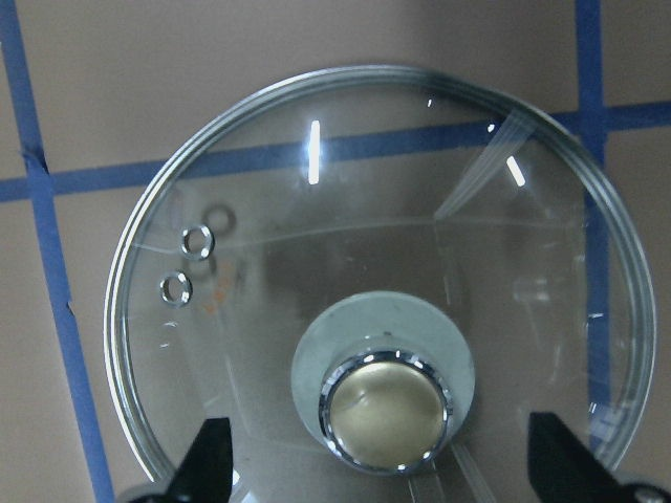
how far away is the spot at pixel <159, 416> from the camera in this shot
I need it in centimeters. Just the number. 23.0
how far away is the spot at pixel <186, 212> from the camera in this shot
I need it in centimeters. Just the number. 21.2
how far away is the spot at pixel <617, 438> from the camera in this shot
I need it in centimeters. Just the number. 22.3
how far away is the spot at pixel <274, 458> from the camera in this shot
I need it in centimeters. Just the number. 23.1
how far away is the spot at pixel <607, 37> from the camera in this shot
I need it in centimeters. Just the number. 19.3
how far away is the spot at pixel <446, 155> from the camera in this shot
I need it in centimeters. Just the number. 20.3
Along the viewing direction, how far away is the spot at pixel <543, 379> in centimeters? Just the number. 22.0
